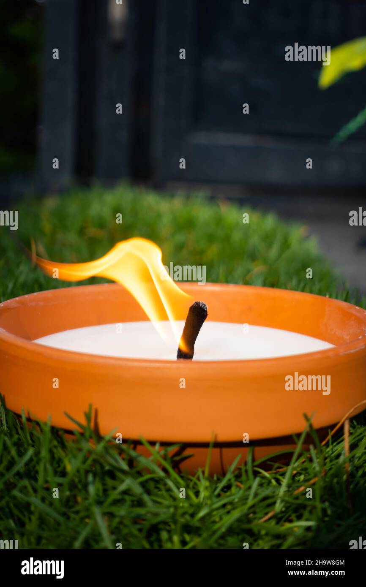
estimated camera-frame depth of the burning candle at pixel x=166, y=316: 49.0 centimetres
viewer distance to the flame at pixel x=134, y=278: 47.2 centimetres
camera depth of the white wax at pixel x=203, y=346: 45.5 centimetres
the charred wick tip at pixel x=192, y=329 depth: 41.2 centimetres
